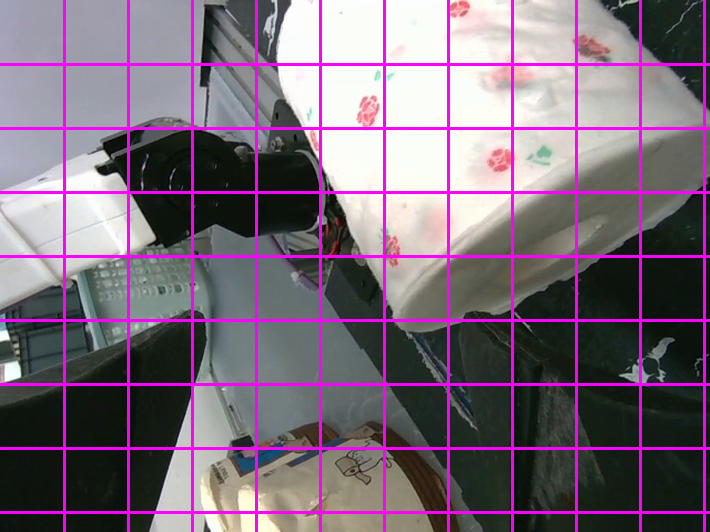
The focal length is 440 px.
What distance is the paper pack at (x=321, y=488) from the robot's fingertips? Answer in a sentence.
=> I estimate 6.6 in.
